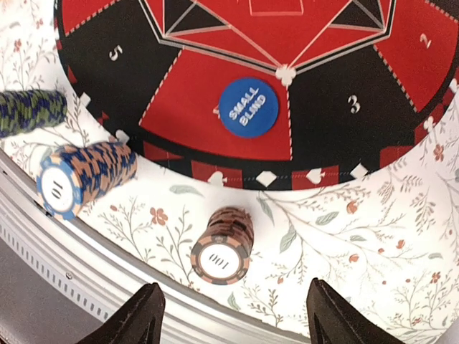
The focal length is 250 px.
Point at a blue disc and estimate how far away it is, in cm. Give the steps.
Position in the image: (249, 102)
Edges: (219, 108), (278, 108)
Size in pixels = 278 − 219 = 59 px
Actual size ≈ 4.8 cm
Depth = focal length × actual size ÷ size in pixels = 250 × 4.8 ÷ 59 = 20.3 cm
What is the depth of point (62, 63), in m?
0.198
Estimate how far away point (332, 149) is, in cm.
19.5
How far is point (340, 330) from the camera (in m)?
0.061
